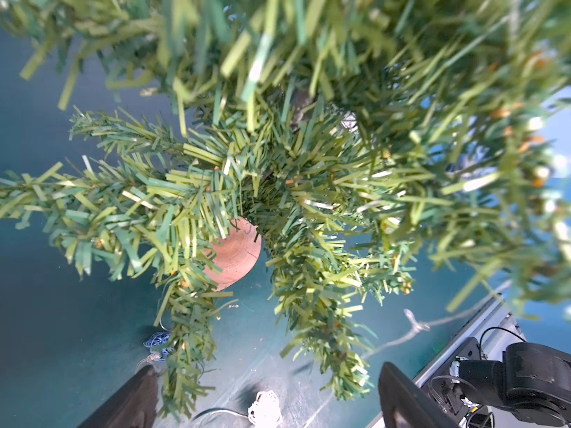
Operator: How far is the spot at pixel (x=44, y=20) from me, looking through this camera (m)?
Robot: 0.061 m
Operator: How far back from the lens is the spot at pixel (x=435, y=66) (m)?
Robot: 0.070 m
Operator: is the spot at pixel (x=55, y=368) further away than 0.37 m from cam
(Y/N)
Robot: N
Operator: Depth estimate for the spot at pixel (x=18, y=365), please. Give it in m.
Robot: 0.171 m
Operator: What is the depth value of the spot at pixel (x=65, y=186) (m)?
Robot: 0.092 m
Operator: What's the 3D distance the spot at pixel (x=18, y=365) to the spot at pixel (x=44, y=20) (m)?
Robot: 0.249 m
Operator: The spot at pixel (x=496, y=350) or the spot at pixel (x=481, y=134): which one is nearer the camera?
Robot: The spot at pixel (x=481, y=134)
Operator: Find the real distance, not the image one, between the spot at pixel (x=496, y=350) and the spot at pixel (x=65, y=186). Give it in m.
Robot: 0.721 m
